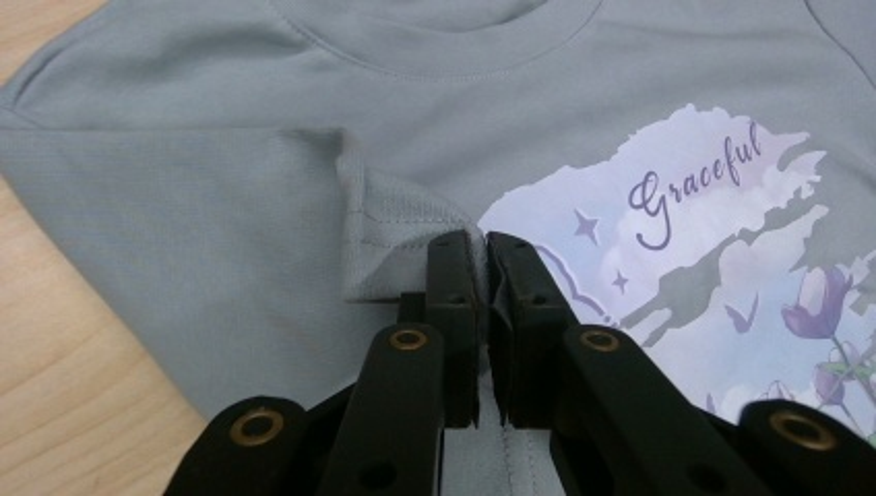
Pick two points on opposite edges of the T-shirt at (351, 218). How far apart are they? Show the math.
Physical size ≈ 32.8 cm
Opposite edges: (36, 218), (866, 218)
Apparent size = 866 − 36 = 830 px
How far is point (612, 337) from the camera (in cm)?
7.5
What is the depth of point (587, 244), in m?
0.178
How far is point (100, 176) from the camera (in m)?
0.127
